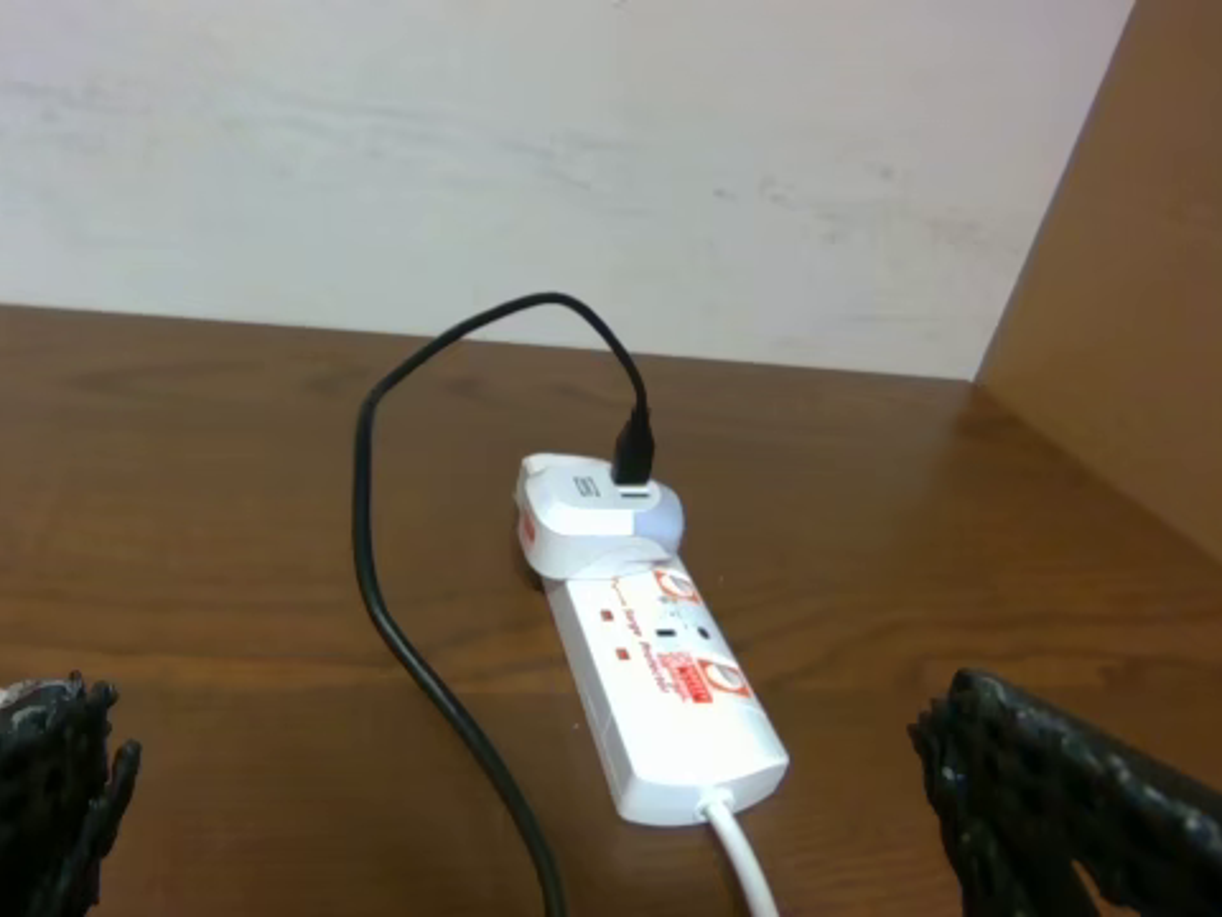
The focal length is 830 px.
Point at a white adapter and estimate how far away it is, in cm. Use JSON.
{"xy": [693, 752], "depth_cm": 28.4}
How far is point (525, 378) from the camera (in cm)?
57.8
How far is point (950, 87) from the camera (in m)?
0.59
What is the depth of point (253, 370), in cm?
52.8
